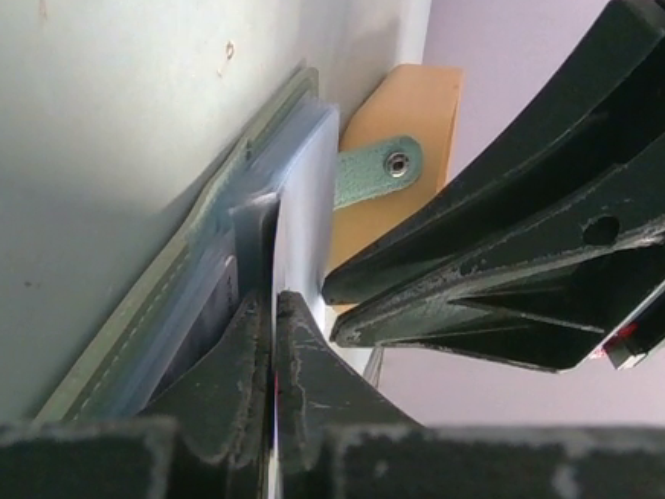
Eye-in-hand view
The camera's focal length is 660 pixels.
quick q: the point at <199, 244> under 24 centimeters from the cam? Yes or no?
Yes
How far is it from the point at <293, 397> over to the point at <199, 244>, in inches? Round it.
Just about 2 inches.
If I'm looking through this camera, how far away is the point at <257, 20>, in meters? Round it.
It's about 0.15 meters away.
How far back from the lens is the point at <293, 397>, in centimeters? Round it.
9 centimeters, roughly.
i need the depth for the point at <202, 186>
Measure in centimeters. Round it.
14 centimeters or so.
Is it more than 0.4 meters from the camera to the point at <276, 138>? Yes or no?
No
